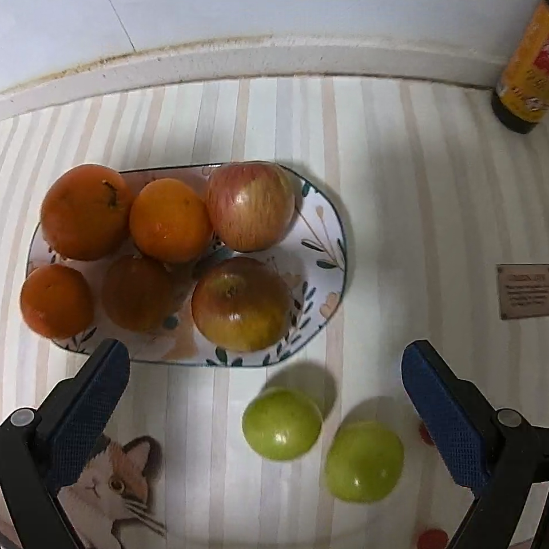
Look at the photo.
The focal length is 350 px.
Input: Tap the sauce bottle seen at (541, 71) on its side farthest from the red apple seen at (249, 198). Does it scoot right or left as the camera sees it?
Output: Left
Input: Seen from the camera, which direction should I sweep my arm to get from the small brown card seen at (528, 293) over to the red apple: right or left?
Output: Left
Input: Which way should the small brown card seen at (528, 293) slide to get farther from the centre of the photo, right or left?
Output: Right
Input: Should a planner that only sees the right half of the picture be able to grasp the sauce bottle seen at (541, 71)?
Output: Yes
